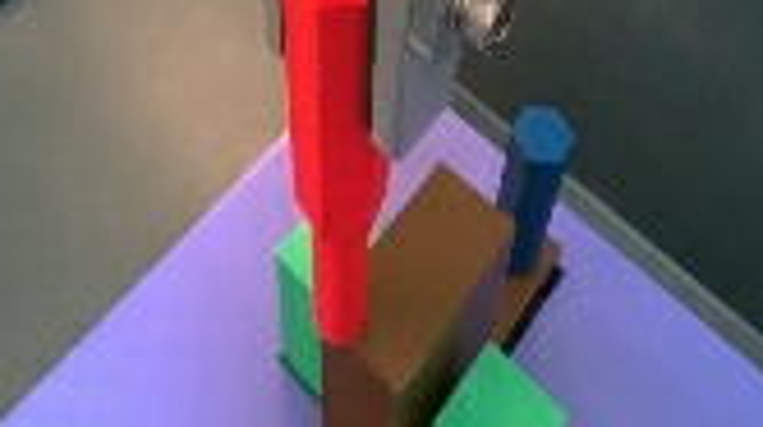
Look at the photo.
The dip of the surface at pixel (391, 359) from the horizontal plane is 4 degrees.
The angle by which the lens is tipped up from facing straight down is 37 degrees.
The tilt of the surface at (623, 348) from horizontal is 1 degree.
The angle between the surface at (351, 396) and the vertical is 1 degree.
